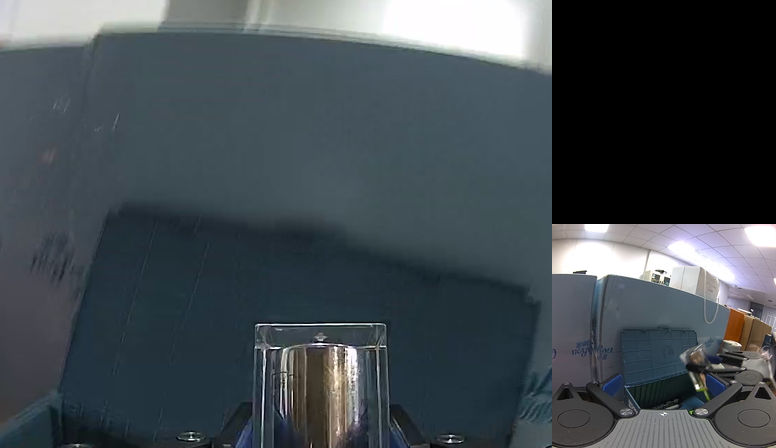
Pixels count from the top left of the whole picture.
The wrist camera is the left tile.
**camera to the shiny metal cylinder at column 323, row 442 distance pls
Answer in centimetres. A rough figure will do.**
11 cm from the camera.

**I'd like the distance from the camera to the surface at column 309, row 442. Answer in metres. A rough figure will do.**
0.11 m or so.

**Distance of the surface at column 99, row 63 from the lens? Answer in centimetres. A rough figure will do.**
I'd estimate 25 cm.

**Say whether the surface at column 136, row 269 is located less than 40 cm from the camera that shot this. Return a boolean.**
true

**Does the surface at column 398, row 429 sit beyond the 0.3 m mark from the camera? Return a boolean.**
false

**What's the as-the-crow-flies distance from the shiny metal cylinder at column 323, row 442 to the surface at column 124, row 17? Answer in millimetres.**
About 3073 mm, straight-line.

